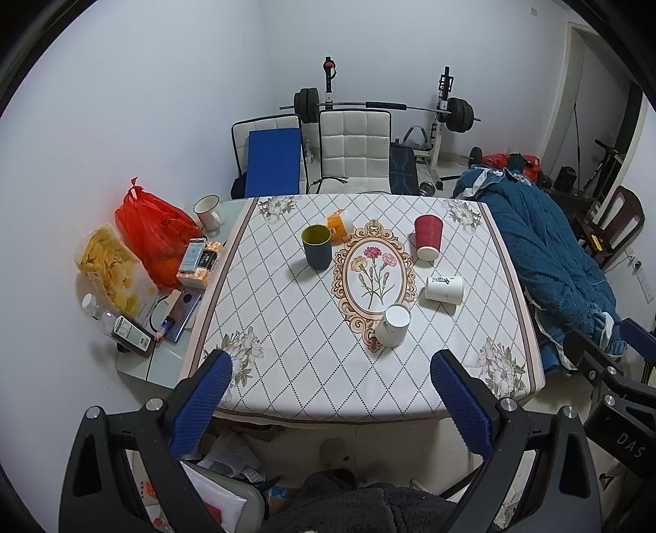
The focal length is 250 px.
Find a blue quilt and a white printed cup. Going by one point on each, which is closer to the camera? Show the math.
Blue quilt: at (545, 263), depth ≈ 101.1 cm
White printed cup: at (444, 289), depth ≈ 54.7 cm
Compare the depths: 54.7 < 101.1
Answer: white printed cup
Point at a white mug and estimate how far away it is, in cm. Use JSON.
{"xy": [208, 211], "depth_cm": 72.1}
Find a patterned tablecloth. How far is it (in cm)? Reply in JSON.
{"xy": [287, 328], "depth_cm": 57.5}
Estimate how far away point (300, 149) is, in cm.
121.1
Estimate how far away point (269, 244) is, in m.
0.733
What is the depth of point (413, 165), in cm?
191.7
